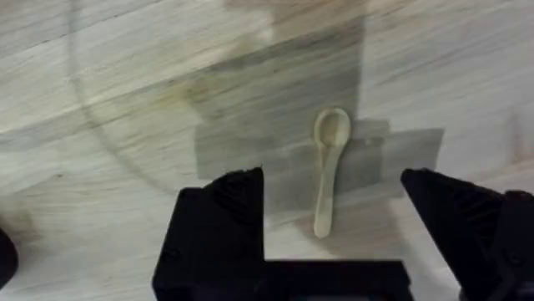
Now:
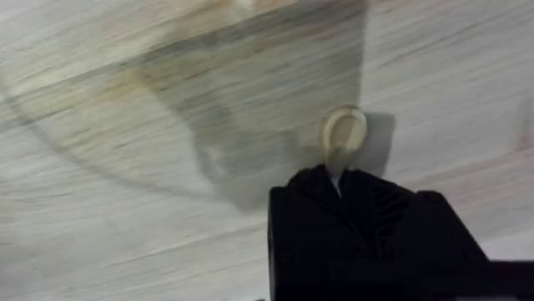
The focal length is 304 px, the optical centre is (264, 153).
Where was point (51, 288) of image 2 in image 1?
[93, 276]
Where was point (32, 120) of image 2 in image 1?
[98, 125]
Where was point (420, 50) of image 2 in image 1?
[410, 71]
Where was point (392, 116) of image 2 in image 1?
[391, 127]
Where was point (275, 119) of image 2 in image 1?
[290, 128]
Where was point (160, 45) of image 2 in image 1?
[200, 67]
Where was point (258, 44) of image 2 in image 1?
[276, 66]
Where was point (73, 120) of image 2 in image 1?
[129, 125]
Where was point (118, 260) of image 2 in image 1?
[152, 252]
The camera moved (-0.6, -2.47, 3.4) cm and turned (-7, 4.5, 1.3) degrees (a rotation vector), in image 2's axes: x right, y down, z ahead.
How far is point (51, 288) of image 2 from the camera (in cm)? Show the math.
Match in image 1: (93, 276)
Lens distortion: small
Corrected for the turn = (93, 276) rotated by (7, -4.5, -1.3) degrees = (71, 243)
Shift in y = 243 − 288 = -45 px
Pixels from centre = 243 − 153 = 90 px
Depth = (focal length × move down − pixels from centre × move ahead) / shift = (304 × (-2.47) − 90 × 3.4) / (-45) = (-750.88 − 306) / (-45) = -1056.88 / (-45) = 23.5 cm
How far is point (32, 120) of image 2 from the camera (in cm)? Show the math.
Match in image 1: (98, 125)
Lens distortion: small
Corrected for the turn = (98, 125) rotated by (7, -4.5, -1.3) degrees = (61, 89)
Shift in y = 89 − 120 = -31 px
Pixels from centre = 89 − 153 = -64 px
Depth = (focal length × move down − pixels from centre × move ahead) / shift = (304 × (-2.47) − (-64) × 3.4) / (-31) = (-750.88 − (-217.6)) / (-31) = -533.28 / (-31) = 17.2 cm
